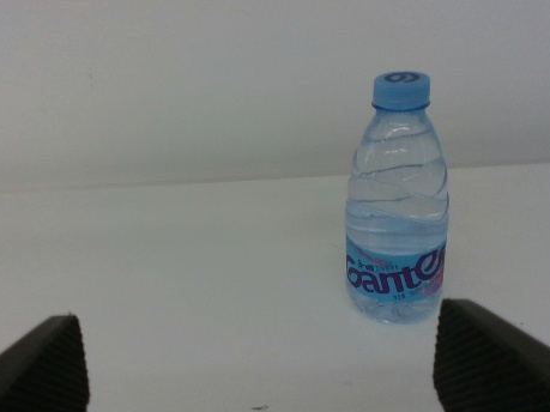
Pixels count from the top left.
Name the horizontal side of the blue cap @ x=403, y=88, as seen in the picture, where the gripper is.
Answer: left
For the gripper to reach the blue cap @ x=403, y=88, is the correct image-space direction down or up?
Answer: up
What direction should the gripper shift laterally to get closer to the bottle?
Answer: right
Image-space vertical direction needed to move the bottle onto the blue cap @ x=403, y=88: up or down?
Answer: up
